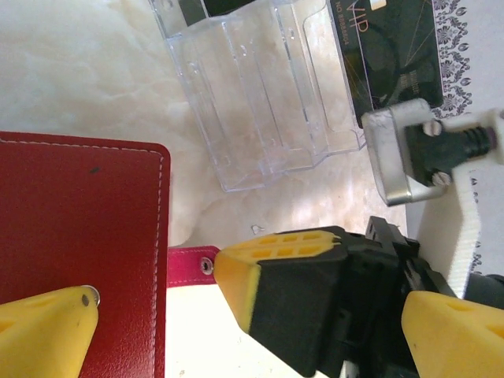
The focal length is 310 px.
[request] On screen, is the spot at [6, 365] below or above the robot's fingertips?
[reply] Below.
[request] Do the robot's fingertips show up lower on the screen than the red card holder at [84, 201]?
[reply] Yes.
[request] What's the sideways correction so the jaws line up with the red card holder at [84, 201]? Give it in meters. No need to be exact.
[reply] Left by 0.06 meters.
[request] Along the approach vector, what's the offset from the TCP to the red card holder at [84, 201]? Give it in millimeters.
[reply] 25 millimeters.
